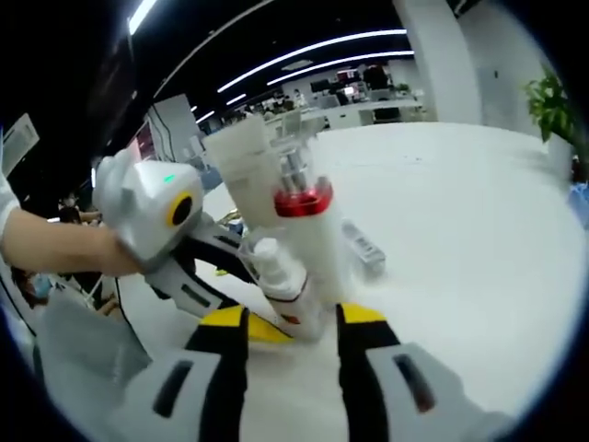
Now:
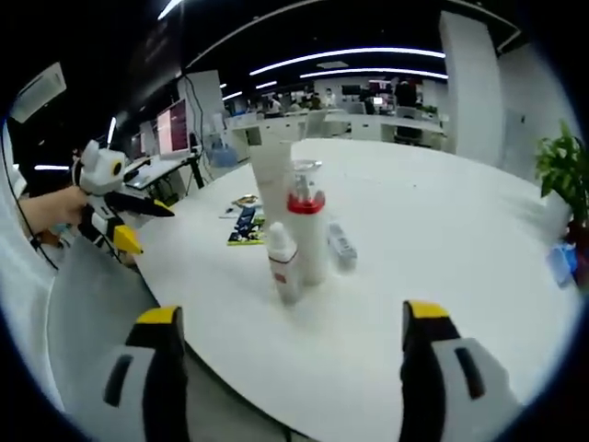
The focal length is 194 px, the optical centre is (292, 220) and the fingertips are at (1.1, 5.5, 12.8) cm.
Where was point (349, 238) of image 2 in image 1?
[368, 236]
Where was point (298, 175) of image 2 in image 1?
[283, 155]
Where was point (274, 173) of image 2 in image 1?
[247, 166]
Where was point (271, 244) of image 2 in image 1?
[265, 278]
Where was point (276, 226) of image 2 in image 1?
[266, 245]
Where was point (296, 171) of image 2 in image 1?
[279, 150]
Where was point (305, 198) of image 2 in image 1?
[301, 190]
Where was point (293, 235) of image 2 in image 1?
[295, 252]
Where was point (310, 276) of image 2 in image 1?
[332, 300]
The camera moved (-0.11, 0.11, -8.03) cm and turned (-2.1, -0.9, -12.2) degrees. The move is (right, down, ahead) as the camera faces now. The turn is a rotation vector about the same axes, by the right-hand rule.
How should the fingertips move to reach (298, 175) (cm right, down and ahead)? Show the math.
Match in image 1: (283, 155)
Lens distortion: small
With the camera's turn undone = (283, 155) rotated by (2.1, 0.9, 12.2) degrees = (301, 147)
Disparity in y = 147 - 175 = -28 px
Pixels from centre = 147 - 220 = -73 px
Depth = (focal length × move down - pixels from centre × move ahead) / disparity = (194 × 0.11 - (-73) × (-8.03)) / (-28) = (21.34 - 586.19) / (-28) = -564.85 / (-28) = 20.2 cm
Right of the camera = (x - centre x) × depth / focal length = (298 - 292) × 20.2 / 194 = 0.6 cm
Down from the camera = (y - centre y) × depth / focal length = (175 - 220) × 20.2 / 194 = -4.7 cm
Offset = (right, down, depth) - fingertips = (0.6, -4.7, 20.2) - (1.1, 5.5, 12.8) = (-0.5, -10.2, 7.4) cm
Between the fingers? no
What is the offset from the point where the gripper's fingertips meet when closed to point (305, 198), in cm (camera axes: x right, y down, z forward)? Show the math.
Match in image 1: (301, 190)
Lens distortion: small
With the camera's turn undone = (301, 190) rotated by (2.1, 0.9, 12.2) degrees = (311, 186)
Disparity in y = 186 - 198 = -12 px
Pixels from centre = 186 - 220 = -34 px
Depth = (focal length × move down - pixels from centre × move ahead) / disparity = (194 × 0.11 - (-34) × (-8.03)) / (-12) = (21.34 - 273.02) / (-12) = -251.68 / (-12) = 21.0 cm
Right of the camera = (x - centre x) × depth / focal length = (305 - 292) × 21.0 / 194 = 1.4 cm
Down from the camera = (y - centre y) × depth / focal length = (198 - 220) × 21.0 / 194 = -2.4 cm
Offset = (right, down, depth) - fingertips = (1.4, -2.4, 21.0) - (1.1, 5.5, 12.8) = (0.3, -7.9, 8.2) cm
Between the fingers? no
